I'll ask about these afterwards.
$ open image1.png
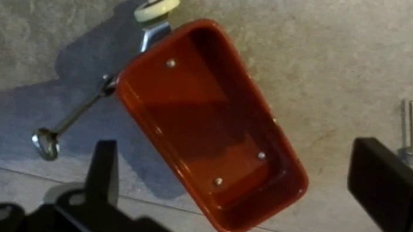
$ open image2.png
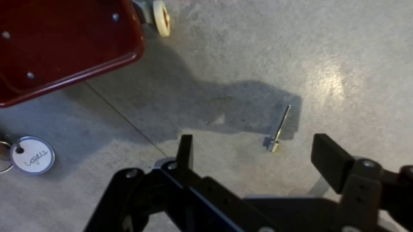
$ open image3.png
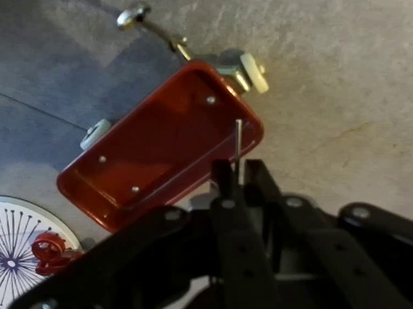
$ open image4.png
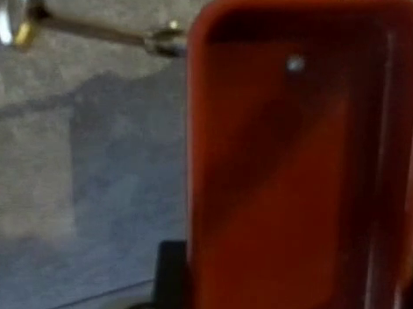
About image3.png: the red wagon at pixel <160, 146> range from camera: 199 millimeters
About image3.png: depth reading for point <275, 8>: 193 millimeters
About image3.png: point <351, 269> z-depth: 94 millimeters
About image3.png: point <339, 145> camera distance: 229 millimeters
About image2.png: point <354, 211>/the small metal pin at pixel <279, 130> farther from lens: the small metal pin at pixel <279, 130>
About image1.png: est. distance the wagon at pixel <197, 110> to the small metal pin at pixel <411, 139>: 129 millimeters
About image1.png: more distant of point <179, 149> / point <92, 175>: point <179, 149>
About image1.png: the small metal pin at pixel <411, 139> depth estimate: 262 millimeters
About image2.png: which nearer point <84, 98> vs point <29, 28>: point <29, 28>
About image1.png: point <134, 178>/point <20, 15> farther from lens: point <134, 178>
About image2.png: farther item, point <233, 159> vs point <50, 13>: point <233, 159>
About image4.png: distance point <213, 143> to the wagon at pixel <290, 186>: 22 millimeters
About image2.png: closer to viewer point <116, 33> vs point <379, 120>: point <116, 33>
